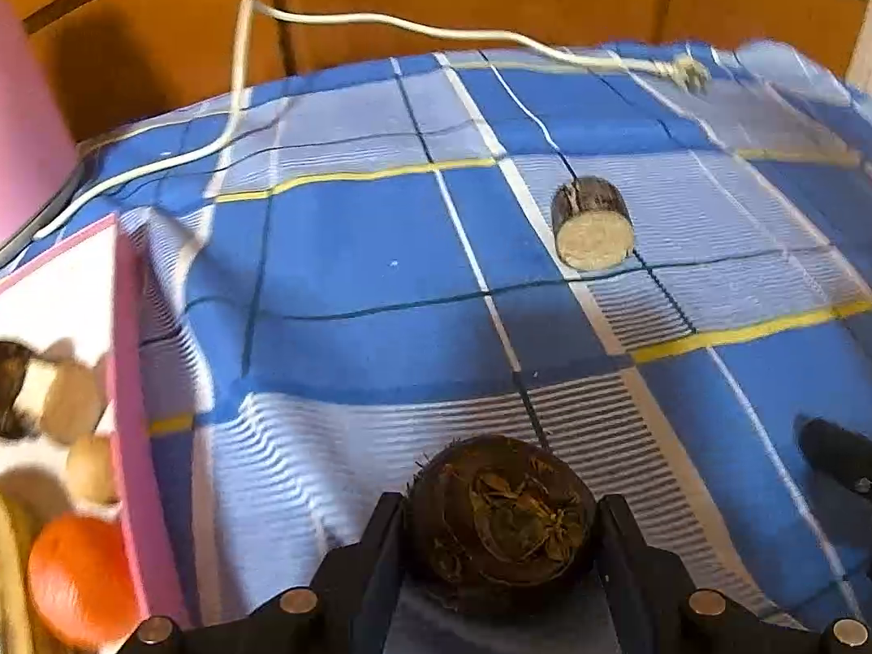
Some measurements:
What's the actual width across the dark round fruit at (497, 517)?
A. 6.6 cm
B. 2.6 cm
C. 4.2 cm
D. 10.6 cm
C. 4.2 cm
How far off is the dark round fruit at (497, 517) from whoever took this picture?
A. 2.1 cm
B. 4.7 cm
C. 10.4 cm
C. 10.4 cm
